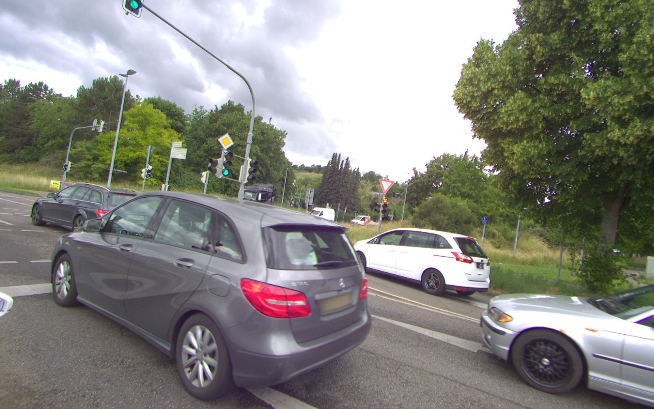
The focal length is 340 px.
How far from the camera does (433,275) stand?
8652 millimetres

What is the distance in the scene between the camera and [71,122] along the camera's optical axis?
4654 centimetres

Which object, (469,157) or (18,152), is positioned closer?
(469,157)

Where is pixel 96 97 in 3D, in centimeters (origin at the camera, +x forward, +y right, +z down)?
(4729, -3264, -1564)

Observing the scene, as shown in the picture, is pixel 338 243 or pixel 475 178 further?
pixel 475 178

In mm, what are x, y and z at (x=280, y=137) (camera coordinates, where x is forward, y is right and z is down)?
(63427, -9108, -13776)

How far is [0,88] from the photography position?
221 ft

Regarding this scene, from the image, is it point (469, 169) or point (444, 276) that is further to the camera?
point (469, 169)

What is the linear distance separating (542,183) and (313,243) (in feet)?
36.3

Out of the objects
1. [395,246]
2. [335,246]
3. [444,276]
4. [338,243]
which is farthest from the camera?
[395,246]

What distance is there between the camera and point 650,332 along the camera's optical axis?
3.26m

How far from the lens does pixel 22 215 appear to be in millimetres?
12341

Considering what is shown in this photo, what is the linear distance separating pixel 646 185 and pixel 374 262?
385 inches

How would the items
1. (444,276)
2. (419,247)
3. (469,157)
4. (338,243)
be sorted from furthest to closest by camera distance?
(469,157)
(419,247)
(444,276)
(338,243)

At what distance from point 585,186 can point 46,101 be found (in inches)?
2468

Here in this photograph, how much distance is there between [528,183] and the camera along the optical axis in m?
11.2

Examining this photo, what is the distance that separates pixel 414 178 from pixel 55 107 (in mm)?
51447

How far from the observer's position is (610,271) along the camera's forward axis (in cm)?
1010

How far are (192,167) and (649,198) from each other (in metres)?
55.3

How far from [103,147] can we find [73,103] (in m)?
9.07

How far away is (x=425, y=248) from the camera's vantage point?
9061 mm

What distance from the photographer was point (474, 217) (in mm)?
26860

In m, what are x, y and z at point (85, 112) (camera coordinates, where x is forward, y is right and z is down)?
(47.48, -34.36, -13.69)
